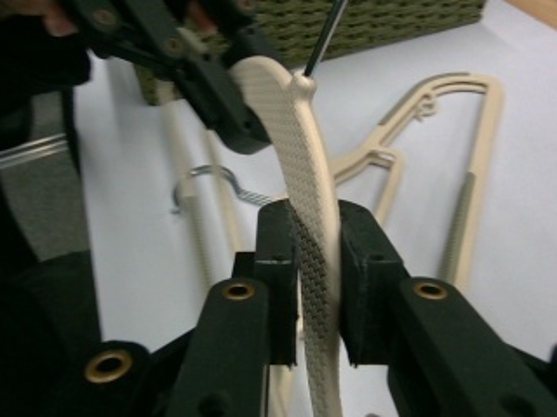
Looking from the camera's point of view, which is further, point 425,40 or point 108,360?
point 425,40

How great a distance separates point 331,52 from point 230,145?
274 millimetres

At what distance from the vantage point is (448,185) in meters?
0.280

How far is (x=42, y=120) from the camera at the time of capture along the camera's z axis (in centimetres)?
141.8

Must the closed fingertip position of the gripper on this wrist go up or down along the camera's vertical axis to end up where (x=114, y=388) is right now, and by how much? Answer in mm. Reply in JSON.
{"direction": "down", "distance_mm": 19}

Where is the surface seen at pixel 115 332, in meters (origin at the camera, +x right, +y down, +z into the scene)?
(-0.096, 0.073, 0.222)

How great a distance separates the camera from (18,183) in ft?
4.044

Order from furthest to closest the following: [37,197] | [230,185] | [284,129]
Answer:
[37,197] → [230,185] → [284,129]

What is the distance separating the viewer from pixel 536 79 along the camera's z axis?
0.353 meters

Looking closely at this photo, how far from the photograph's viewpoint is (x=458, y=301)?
2.63 inches

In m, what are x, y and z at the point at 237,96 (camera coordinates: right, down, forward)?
(-0.015, -0.041, 0.137)

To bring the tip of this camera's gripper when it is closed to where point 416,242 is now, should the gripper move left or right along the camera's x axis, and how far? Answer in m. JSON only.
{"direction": "right", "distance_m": 0.084}

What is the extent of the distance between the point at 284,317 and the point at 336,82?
0.323 metres

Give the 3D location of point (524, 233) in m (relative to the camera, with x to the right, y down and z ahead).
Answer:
(0.165, 0.017, 0.252)

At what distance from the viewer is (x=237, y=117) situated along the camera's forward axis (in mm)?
136

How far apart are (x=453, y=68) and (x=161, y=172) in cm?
29.4

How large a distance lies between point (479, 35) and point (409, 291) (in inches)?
17.04

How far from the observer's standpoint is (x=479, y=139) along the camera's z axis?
0.300 m

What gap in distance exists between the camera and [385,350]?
78 mm

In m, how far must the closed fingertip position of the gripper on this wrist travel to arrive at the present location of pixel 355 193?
0.174

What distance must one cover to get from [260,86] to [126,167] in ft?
0.734

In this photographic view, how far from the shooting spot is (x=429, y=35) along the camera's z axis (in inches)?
15.99

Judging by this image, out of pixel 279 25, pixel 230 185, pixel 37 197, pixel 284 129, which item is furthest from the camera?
pixel 37 197

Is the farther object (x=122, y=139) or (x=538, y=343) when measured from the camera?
(x=122, y=139)

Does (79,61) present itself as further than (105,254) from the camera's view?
No

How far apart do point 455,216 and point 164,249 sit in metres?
0.200

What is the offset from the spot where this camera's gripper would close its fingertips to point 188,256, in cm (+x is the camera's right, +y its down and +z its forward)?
(-6.8, 2.5, 13.9)
